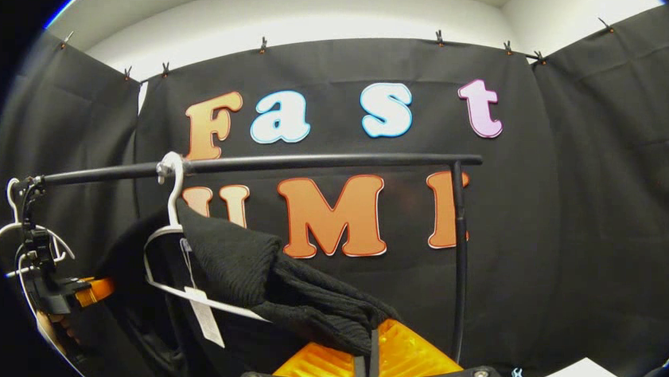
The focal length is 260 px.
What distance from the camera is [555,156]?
0.876 meters

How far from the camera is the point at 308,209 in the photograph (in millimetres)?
915

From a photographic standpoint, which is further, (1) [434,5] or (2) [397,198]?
(1) [434,5]

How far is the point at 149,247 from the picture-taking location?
0.915 ft

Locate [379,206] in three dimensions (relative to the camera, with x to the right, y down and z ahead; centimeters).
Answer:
(16.5, 7.6, 91.3)

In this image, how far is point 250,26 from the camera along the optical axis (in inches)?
43.04

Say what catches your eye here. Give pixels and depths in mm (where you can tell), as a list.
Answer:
- black rail (295,162): 318 mm
- hanger (172,214)

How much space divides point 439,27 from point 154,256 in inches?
71.13

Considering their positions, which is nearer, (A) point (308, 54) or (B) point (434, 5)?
(A) point (308, 54)

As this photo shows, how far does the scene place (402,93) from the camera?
968 millimetres

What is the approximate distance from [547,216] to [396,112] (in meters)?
0.872

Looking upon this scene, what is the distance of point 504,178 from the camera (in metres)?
0.889

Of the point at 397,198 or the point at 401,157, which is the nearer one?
the point at 401,157

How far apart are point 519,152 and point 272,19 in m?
1.530

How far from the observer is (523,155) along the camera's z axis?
0.892 m

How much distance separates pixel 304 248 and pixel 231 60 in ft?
3.398

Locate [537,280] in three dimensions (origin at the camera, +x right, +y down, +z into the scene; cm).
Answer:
(91.6, 48.5, 81.1)

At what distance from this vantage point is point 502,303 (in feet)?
2.716
